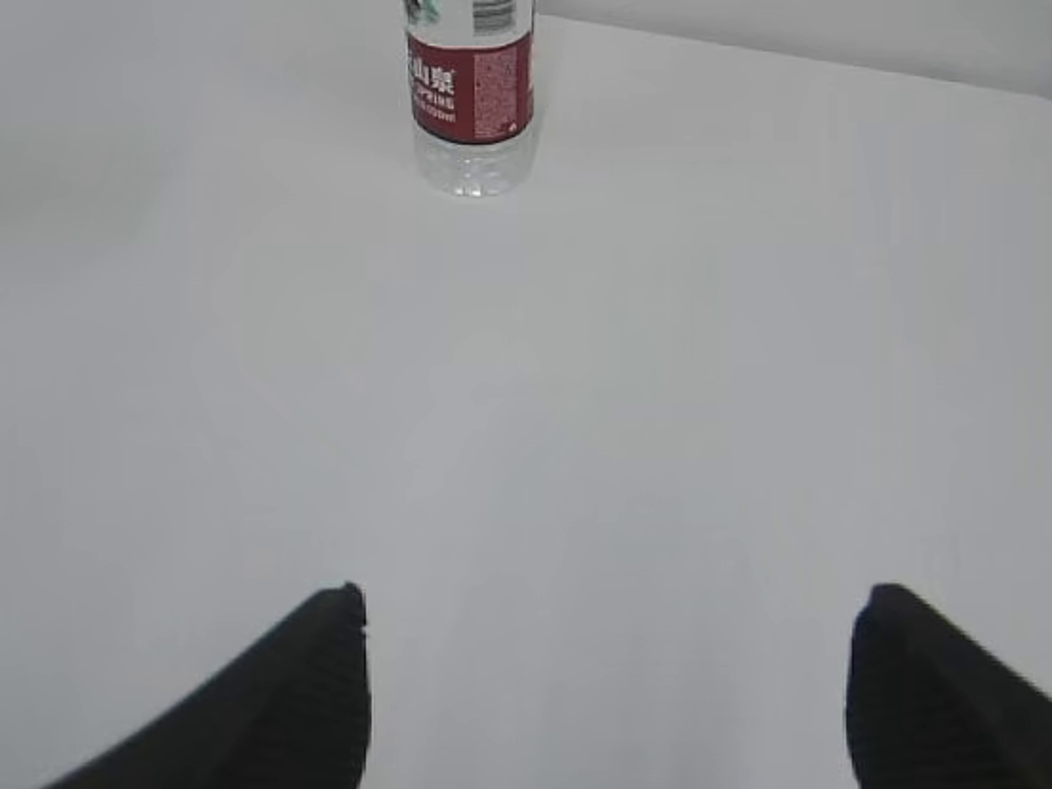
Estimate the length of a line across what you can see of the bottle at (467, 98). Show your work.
Real size ≈ 6.0 cm
Opposite edges: (412, 98), (532, 98)
Apparent size = 532 − 412 = 120 px
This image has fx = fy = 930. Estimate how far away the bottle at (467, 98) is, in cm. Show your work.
Depth = focal length × real size / apparent size = 930 × 6.0 / 120 = 46.5 cm
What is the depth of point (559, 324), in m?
0.455
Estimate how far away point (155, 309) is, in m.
0.434
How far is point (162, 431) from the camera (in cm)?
39.3
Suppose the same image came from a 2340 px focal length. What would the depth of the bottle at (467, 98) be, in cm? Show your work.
Depth = focal length × real size / apparent size = 2340 × 6.0 / 120 = 117.0 cm
